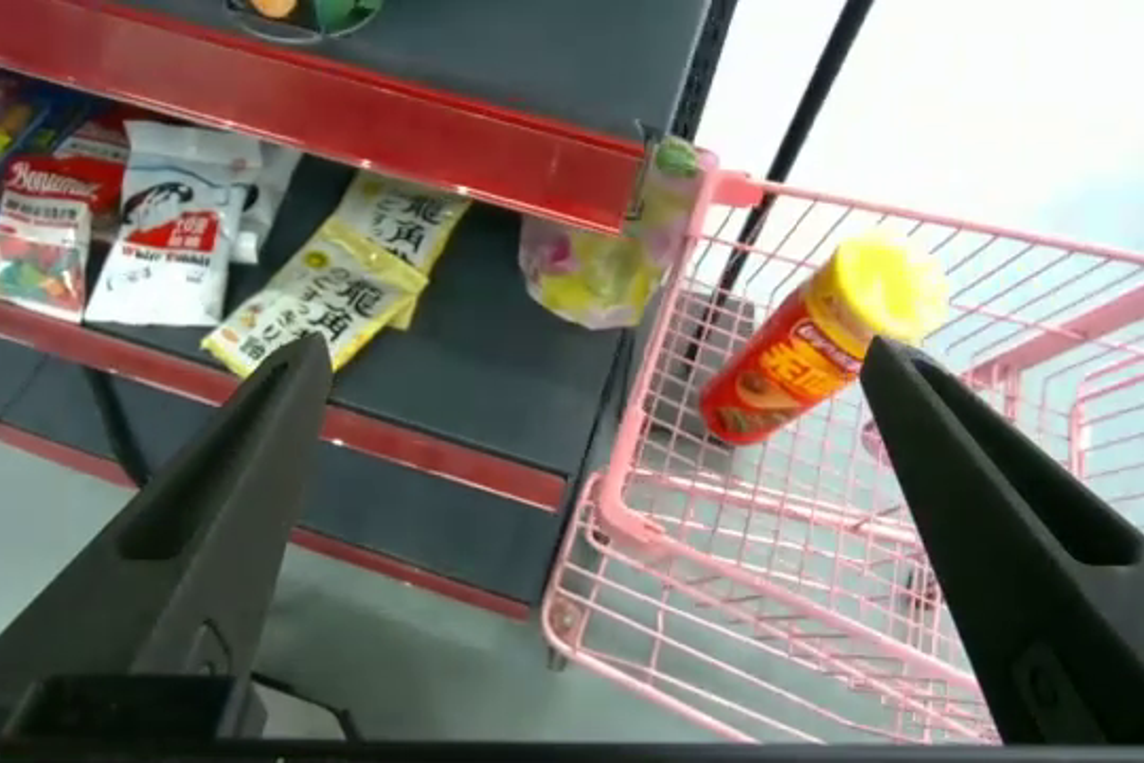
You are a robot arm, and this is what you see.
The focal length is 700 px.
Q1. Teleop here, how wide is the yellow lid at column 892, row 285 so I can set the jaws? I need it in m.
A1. 0.069 metres.

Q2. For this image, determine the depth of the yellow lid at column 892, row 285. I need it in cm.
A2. 38.5 centimetres.

